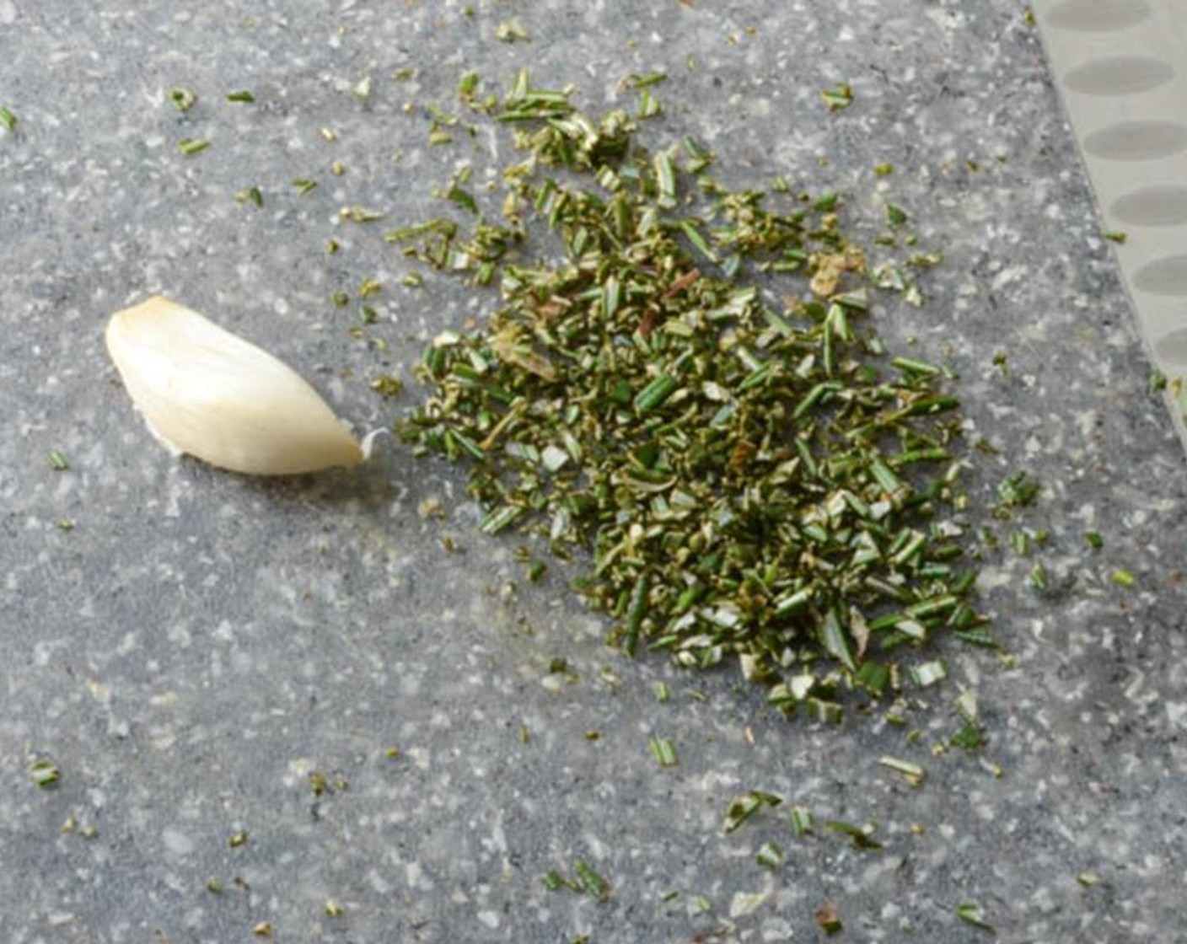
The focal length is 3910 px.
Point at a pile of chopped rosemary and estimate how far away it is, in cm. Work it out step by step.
Pixel: (697, 410)
Opposite edges: (464, 82), (930, 680)
Span in the image = sqrt((930 - 464)^2 + (680 - 82)^2) = 758 px
Actual span ≈ 8.1 cm
Distance from the camera = focal length * actual span / span in the image = 3910 * 8.1 / 758 = 41.8 cm
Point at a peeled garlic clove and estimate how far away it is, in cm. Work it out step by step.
Pixel: (223, 395)
Opposite edges: (107, 327), (354, 464)
Span in the image = sqrt((354 - 107)^2 + (464 - 327)^2) = 282 px
Actual span ≈ 3.0 cm
Distance from the camera = focal length * actual span / span in the image = 3910 * 3.0 / 282 = 41.6 cm
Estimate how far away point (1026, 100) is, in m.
0.44
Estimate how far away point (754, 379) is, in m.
0.42
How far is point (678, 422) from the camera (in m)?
0.41
